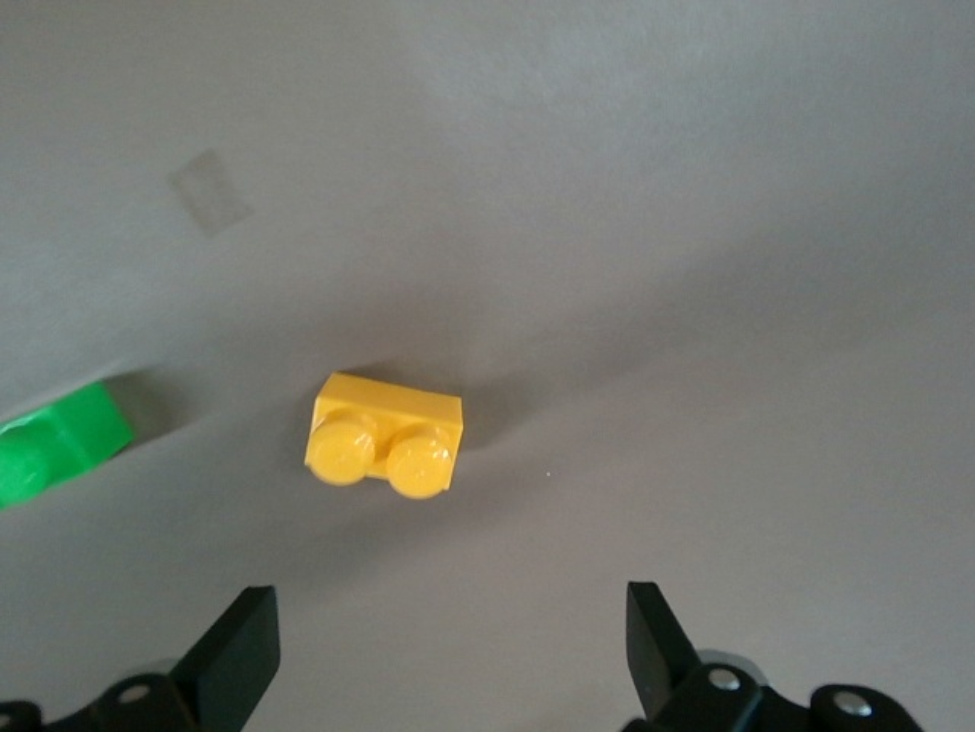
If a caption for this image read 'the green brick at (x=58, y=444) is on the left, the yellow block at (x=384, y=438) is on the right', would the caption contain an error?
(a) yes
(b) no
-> b
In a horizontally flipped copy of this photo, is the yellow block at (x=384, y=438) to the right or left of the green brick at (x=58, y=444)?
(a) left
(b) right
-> a
